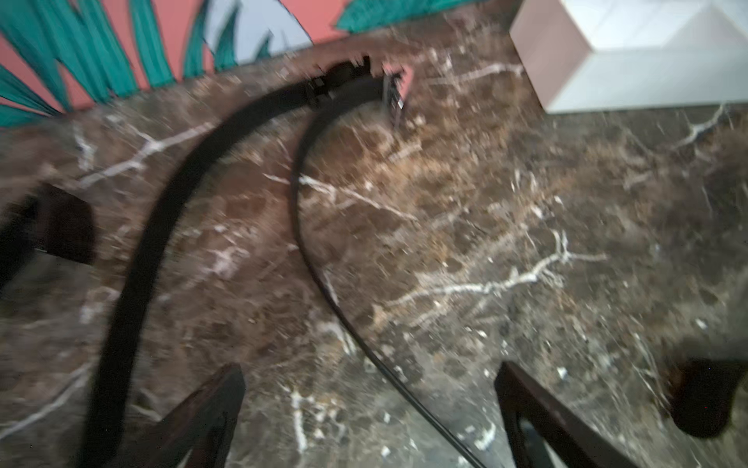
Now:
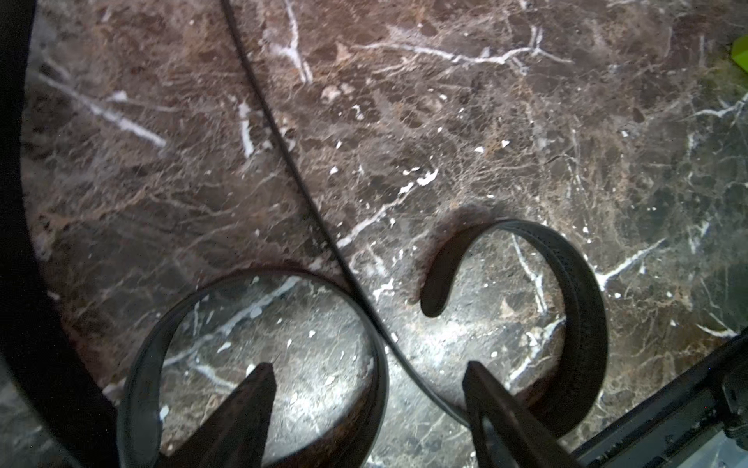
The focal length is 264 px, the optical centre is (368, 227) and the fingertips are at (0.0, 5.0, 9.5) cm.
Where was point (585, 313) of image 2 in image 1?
out of view
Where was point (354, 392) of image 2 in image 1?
out of view
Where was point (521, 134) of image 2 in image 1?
[577, 356]
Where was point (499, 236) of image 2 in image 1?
out of view
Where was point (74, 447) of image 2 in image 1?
out of view
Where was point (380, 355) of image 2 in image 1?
out of view
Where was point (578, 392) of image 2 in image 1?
out of view
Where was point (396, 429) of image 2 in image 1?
out of view
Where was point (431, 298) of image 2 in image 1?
out of view
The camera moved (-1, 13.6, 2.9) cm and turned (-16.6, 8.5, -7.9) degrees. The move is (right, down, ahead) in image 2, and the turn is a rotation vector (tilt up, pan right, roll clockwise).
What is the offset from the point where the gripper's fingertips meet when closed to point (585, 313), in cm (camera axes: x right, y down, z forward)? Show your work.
In image 1: out of view, so can't triangulate
Depth by eye ≈ 22.6 cm
Right of the camera ≈ 18.7 cm
Down from the camera ≈ 6.9 cm
Offset = (right, down, depth) − fingertips = (18.7, 6.9, 22.6) − (0.0, 5.0, 9.5) = (18.7, 1.9, 13.1) cm
Between the fingers? no
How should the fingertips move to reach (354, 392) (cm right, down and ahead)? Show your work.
In image 1: out of view, so can't triangulate
Depth by eye ≈ 19.2 cm
Right of the camera ≈ -1.0 cm
Down from the camera ≈ 11.3 cm
Offset = (right, down, depth) − fingertips = (-1.0, 11.3, 19.2) − (0.0, 5.0, 9.5) = (-1.0, 6.3, 9.7) cm
Between the fingers? no
